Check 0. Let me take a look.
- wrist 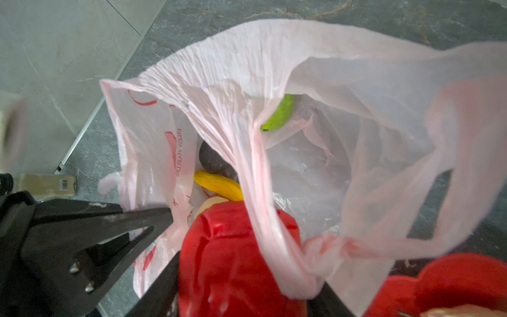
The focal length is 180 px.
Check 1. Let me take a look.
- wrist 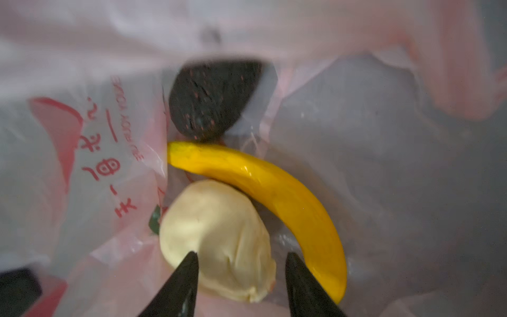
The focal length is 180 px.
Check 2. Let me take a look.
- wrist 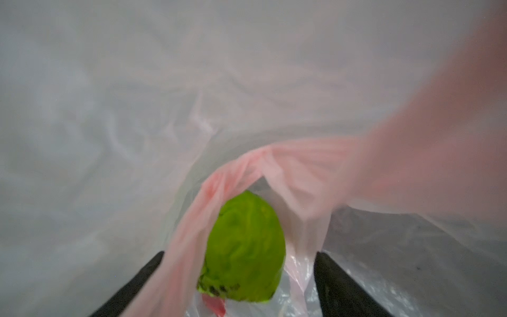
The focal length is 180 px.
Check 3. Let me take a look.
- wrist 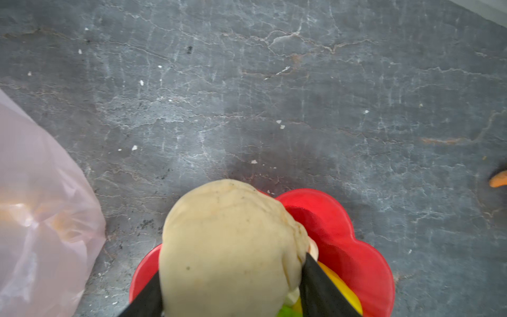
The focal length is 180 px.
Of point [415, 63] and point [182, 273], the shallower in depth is point [182, 273].
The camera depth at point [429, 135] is 8.9 inches.
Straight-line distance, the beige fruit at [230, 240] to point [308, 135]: 6.9 inches.
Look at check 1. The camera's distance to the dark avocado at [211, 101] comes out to 5.3 inches.
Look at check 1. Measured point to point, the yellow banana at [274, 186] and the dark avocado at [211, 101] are 3.0 inches apart.
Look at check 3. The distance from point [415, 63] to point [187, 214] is 12.3 inches.
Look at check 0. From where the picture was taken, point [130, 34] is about 16.8 inches away.
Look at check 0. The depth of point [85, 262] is 4.6 inches.
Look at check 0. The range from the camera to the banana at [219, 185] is 10.7 inches.
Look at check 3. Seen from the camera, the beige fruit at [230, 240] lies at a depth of 2.8 inches.
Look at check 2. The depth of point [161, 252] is 3.6 inches.
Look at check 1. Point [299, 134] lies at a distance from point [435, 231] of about 4.5 inches.
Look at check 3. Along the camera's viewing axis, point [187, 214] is 3.2 inches out.
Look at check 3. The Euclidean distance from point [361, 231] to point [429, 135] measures 5.7 inches.
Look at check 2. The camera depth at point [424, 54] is 6.0 inches.
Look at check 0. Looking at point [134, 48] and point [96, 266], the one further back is point [134, 48].
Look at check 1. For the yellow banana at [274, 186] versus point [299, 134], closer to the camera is the yellow banana at [274, 186].
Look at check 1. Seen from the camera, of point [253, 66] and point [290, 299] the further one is point [253, 66].
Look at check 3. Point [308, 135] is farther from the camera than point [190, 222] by 5.4 inches.
